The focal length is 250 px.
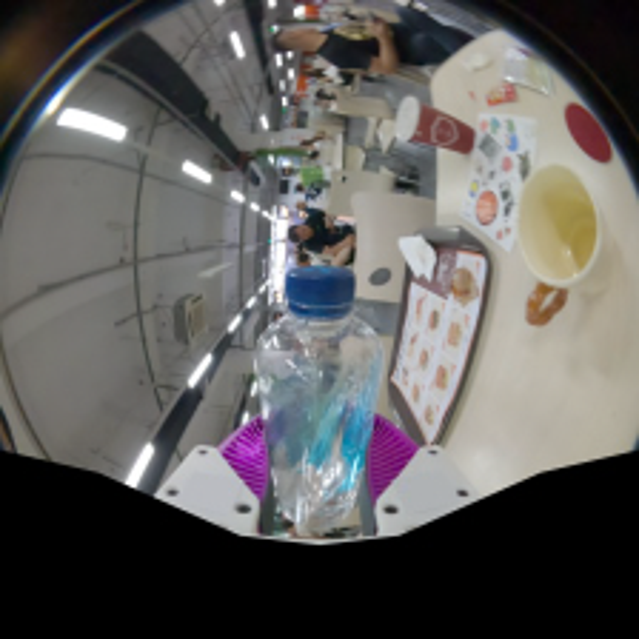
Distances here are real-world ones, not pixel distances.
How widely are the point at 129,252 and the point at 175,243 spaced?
4.519 ft

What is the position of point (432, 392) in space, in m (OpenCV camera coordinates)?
(0.214, 0.143, 0.433)

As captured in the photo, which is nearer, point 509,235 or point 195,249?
point 509,235

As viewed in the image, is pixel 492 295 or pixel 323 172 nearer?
pixel 492 295

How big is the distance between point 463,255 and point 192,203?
17.966 ft

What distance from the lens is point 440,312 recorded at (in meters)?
0.423

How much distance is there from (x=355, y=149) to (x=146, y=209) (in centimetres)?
321.6

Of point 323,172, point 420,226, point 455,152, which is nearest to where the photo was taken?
point 455,152

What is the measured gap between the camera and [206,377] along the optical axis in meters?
4.615

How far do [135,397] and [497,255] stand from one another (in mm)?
4203

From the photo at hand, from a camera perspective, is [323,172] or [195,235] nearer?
[323,172]

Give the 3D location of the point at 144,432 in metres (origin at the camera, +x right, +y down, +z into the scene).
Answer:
(-2.840, 1.830, 2.891)

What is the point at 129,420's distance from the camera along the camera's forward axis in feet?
8.521

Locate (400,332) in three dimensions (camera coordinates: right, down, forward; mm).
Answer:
(202, 36, 609)

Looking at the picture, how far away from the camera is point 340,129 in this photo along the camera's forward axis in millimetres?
4734

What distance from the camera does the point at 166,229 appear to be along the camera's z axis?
3649 millimetres

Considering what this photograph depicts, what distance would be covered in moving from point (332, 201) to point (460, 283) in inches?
56.75

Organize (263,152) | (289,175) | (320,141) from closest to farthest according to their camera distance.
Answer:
(320,141) → (263,152) → (289,175)

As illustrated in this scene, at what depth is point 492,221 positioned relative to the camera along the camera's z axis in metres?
0.276

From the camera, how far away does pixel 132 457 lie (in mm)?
2422

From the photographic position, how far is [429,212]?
0.666 m

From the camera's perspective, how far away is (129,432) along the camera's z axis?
253.5 cm

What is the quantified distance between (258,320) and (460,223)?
8.317 metres
